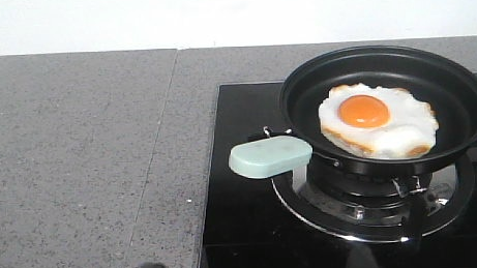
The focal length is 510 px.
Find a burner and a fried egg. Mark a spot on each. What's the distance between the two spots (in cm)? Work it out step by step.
Burner: pixel (351, 215), depth: about 40.7 cm
Fried egg: pixel (381, 122), depth: about 39.7 cm
Gap in the image plane: about 7.7 cm
Depth gap = 40.7 - 39.7 = 1.0 cm
Straight-line distance = sqrt(gap in the image plane^2 + depth gap^2) = sqrt(7.7^2 + 1.0^2) = 7.8 cm
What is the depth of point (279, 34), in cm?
65.6
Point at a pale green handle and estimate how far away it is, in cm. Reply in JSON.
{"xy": [263, 158], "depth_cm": 31.0}
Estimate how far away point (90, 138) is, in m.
0.526
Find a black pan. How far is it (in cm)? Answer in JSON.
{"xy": [436, 79], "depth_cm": 43.7}
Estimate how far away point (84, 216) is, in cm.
44.1
